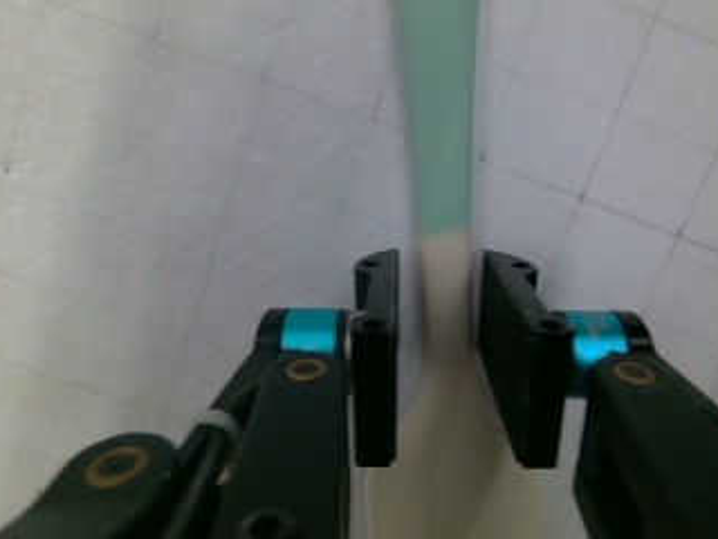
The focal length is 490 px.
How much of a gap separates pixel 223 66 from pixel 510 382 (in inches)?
3.34

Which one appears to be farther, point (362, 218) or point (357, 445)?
point (362, 218)

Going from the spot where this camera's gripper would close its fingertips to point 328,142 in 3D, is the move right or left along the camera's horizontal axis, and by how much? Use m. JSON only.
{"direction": "left", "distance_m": 0.024}

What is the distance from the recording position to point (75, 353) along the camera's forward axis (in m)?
0.117

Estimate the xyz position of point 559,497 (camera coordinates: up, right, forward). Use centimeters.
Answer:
(-4.9, 4.3, 10.1)

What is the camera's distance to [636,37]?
97 millimetres

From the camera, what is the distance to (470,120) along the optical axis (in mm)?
100

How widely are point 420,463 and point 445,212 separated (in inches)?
2.05

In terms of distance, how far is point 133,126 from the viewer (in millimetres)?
107

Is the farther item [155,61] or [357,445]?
[155,61]

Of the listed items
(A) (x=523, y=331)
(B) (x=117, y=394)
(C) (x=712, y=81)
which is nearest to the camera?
(A) (x=523, y=331)

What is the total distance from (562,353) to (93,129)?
0.339 ft

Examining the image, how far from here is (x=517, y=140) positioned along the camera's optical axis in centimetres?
10.2

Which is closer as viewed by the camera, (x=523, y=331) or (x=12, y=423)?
(x=523, y=331)

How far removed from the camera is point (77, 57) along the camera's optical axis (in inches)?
4.15

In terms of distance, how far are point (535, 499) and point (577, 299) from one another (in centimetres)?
4.4

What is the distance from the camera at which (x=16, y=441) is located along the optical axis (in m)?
0.121

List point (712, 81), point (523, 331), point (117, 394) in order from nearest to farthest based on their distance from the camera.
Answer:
point (523, 331) < point (712, 81) < point (117, 394)

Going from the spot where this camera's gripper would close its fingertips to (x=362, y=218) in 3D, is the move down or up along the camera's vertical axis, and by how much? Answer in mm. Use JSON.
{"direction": "up", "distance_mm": 19}

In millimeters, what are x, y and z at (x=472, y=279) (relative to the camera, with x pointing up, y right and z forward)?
(-2, 24, 99)

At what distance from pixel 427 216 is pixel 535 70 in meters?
0.038

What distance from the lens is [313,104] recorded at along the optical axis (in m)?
0.104

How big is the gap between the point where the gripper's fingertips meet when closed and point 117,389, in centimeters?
7.7

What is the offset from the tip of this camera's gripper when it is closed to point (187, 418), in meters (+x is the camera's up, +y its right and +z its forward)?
(-0.028, -0.058, 0.005)

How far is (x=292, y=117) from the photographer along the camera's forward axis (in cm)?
10.5

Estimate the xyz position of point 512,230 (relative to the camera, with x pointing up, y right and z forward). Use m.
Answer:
(0.009, 0.034, 0.105)

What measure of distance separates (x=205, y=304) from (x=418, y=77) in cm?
6.8
